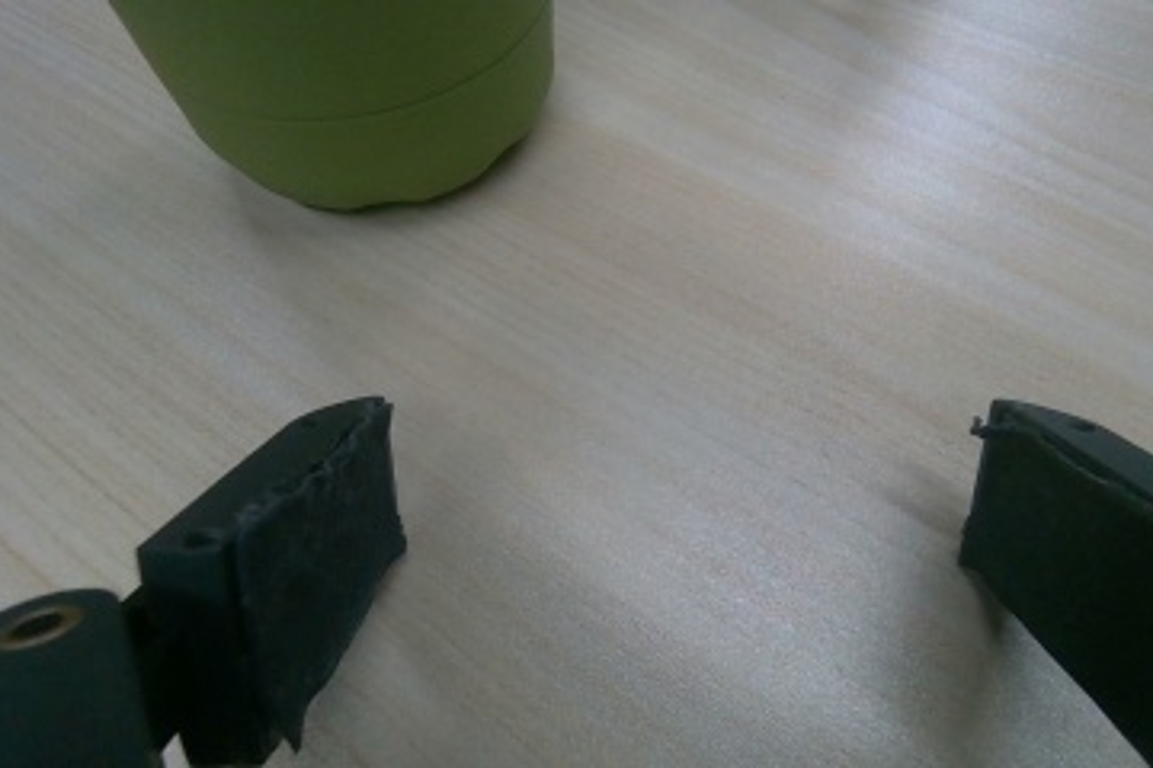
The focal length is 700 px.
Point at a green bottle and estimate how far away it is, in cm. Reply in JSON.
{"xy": [360, 100], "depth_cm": 10.5}
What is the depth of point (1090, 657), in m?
0.070
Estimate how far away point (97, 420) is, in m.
0.112
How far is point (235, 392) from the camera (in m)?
0.114
